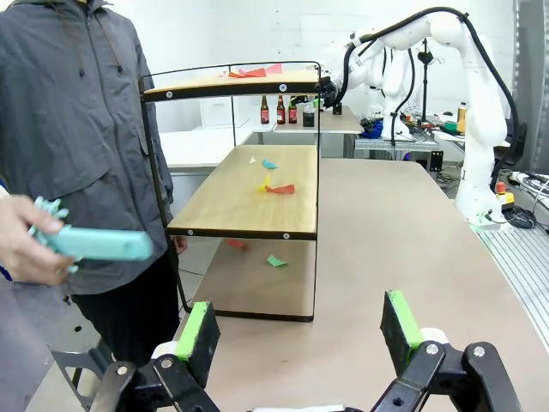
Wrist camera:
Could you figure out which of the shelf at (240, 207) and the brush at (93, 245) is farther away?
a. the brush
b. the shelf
b. the shelf
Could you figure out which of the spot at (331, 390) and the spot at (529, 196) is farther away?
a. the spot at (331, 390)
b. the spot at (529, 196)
b. the spot at (529, 196)
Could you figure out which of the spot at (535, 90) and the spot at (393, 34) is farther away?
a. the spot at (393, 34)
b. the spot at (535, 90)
b. the spot at (535, 90)
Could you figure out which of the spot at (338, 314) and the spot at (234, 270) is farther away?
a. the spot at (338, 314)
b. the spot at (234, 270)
b. the spot at (234, 270)
